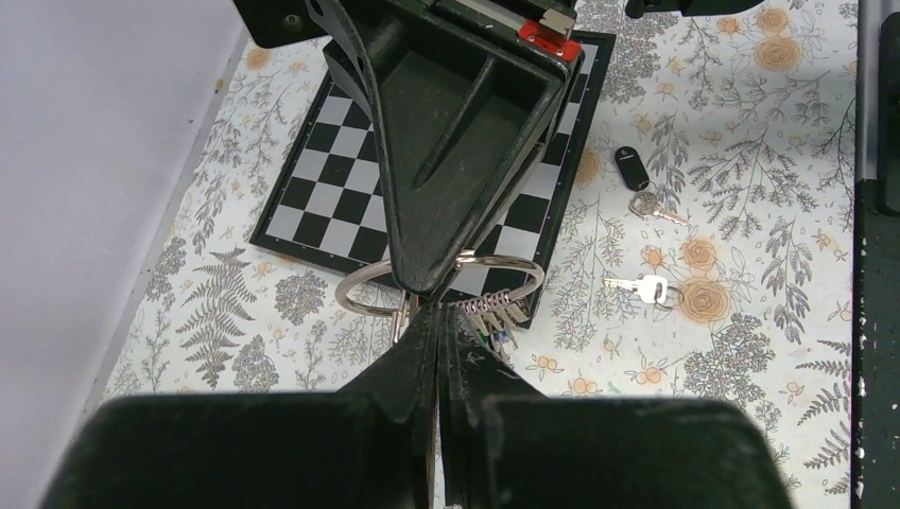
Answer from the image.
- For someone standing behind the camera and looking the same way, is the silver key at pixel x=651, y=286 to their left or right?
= right
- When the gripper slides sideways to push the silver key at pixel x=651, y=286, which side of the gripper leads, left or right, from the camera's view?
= right
